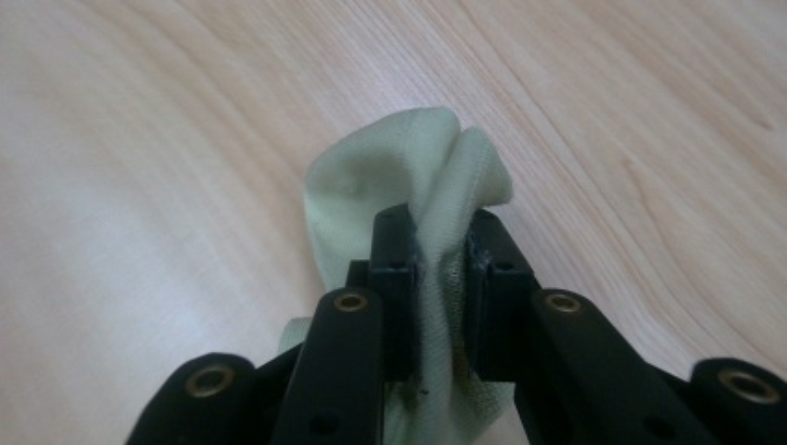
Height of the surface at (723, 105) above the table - 0.00 m.
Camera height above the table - 0.13 m.
